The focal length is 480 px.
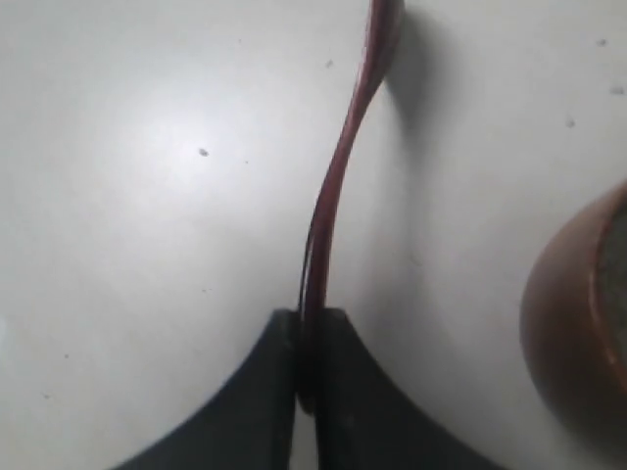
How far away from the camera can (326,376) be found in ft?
0.287

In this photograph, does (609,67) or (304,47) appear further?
(304,47)

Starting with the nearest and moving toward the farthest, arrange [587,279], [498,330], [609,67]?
[587,279]
[498,330]
[609,67]

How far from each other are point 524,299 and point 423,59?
10.6 cm

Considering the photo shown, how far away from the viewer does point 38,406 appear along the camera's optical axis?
19.5cm

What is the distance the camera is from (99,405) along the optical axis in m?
0.189

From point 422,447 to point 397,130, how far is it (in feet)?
0.485

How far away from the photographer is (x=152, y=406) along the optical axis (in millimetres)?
183

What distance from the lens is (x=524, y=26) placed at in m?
0.197

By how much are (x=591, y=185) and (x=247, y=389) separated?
0.145 metres

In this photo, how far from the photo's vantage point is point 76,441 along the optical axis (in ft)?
0.611

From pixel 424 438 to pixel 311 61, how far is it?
0.598ft

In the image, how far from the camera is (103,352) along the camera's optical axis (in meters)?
0.196

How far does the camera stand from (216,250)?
19.8 centimetres

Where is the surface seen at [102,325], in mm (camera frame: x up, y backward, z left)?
(-45, -200, 86)

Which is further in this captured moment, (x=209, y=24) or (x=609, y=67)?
(x=209, y=24)

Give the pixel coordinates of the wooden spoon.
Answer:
(338,176)

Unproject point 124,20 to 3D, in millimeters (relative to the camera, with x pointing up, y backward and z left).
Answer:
(104, -258, 99)
